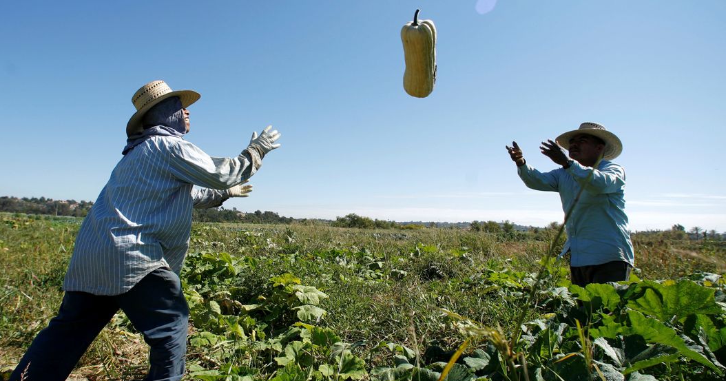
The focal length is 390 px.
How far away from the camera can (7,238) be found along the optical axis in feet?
22.0

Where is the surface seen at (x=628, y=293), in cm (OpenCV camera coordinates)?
(133, 52, 199)

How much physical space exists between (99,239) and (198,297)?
1730 mm

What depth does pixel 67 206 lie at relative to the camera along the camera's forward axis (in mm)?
12485

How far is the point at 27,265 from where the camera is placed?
449 centimetres

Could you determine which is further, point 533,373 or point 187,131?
point 187,131

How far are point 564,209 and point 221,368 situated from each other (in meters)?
3.09

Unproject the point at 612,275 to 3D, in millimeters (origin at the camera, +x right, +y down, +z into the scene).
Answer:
(1828, 627, 2906)

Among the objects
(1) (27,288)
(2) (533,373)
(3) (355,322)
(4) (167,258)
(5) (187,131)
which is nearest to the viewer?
(2) (533,373)

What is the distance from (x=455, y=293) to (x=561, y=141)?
1.89 metres

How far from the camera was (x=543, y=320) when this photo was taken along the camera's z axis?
2.26 meters

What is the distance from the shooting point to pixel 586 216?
10.1 feet

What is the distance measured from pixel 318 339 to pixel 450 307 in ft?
4.37

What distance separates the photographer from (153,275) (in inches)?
80.0

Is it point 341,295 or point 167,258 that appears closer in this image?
point 167,258

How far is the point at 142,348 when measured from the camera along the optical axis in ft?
9.49

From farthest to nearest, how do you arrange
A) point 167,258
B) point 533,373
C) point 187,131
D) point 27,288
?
point 27,288, point 187,131, point 167,258, point 533,373

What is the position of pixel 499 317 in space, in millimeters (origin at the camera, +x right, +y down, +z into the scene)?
(1010, 949, 2933)

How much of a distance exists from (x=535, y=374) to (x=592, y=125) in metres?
2.55

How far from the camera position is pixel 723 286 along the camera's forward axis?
295cm

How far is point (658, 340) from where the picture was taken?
1.53 meters

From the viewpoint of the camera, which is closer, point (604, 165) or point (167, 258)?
point (167, 258)

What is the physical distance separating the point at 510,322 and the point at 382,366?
1.05 m
